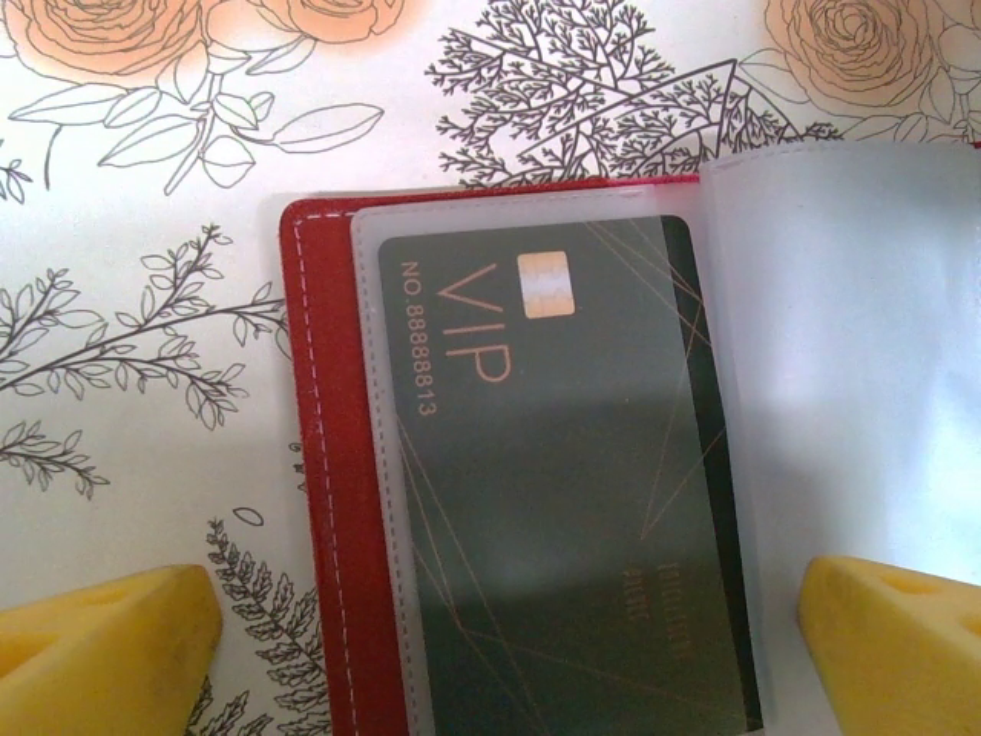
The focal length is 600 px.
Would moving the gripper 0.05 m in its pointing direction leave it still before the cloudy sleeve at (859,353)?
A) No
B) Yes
A) No
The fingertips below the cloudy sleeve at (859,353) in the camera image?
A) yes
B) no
A) yes
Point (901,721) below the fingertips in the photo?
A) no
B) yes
B) yes
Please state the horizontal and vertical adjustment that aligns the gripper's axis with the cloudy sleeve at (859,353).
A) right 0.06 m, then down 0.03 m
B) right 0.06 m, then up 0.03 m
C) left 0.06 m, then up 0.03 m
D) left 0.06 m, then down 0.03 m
B) right 0.06 m, then up 0.03 m
